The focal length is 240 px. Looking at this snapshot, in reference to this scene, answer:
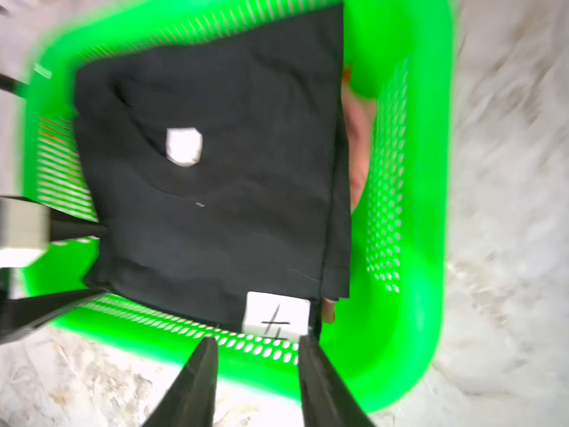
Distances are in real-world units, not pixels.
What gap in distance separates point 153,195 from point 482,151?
0.282 m

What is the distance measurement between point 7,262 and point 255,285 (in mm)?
154

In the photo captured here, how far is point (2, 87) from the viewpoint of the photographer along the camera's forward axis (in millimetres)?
227

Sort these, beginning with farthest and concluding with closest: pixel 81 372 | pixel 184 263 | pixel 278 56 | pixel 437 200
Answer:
1. pixel 81 372
2. pixel 184 263
3. pixel 278 56
4. pixel 437 200

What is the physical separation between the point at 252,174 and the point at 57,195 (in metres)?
0.215

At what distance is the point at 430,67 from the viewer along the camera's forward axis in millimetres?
139

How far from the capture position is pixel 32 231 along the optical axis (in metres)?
0.123

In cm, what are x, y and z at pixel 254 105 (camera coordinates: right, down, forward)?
(-2.6, -8.1, 19.0)

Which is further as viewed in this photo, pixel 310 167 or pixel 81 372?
pixel 81 372

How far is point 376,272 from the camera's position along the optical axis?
189 millimetres

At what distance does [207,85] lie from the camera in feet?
0.643

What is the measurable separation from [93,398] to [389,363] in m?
0.430

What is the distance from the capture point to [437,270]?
0.440ft

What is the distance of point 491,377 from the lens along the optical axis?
213 millimetres

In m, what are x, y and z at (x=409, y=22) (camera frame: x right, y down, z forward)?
(0.071, -0.103, 0.146)

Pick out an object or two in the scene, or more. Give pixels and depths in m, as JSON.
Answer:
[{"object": "pink shirt", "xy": [359, 148], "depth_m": 0.191}]

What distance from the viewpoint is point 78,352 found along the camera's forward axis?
0.337m
